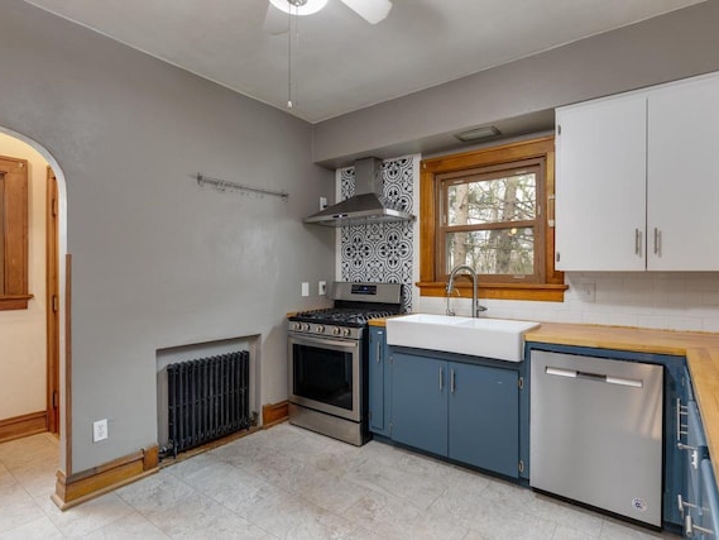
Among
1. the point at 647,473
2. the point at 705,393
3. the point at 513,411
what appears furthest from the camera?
the point at 513,411

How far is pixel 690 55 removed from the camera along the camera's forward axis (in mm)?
2063

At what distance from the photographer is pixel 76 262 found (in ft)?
7.45

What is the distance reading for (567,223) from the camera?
243 cm

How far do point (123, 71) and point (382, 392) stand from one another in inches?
106

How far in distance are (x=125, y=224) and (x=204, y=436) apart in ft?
5.09

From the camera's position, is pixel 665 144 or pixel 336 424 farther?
pixel 336 424

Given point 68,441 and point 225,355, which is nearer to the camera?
point 68,441

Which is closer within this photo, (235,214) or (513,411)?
(513,411)

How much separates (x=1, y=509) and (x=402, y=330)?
2426 millimetres

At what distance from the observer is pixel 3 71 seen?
6.69ft

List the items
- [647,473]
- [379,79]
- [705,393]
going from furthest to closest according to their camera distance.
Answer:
[379,79] > [647,473] > [705,393]

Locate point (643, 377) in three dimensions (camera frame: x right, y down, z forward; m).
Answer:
(1.38, 0.52, 1.92)

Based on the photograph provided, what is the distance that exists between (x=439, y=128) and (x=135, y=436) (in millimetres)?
2889

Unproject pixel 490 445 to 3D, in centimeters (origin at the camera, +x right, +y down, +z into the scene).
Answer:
(80, 106, 241)

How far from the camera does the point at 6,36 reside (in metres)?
2.04

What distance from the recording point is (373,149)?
3.34m

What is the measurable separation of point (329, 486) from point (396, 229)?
209 cm

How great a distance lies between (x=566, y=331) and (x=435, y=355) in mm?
807

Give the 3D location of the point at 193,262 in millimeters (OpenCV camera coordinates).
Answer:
(-1156, -53, 2834)

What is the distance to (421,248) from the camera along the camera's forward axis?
11.2 feet

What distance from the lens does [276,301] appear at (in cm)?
340

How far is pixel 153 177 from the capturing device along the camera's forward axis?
2.62m
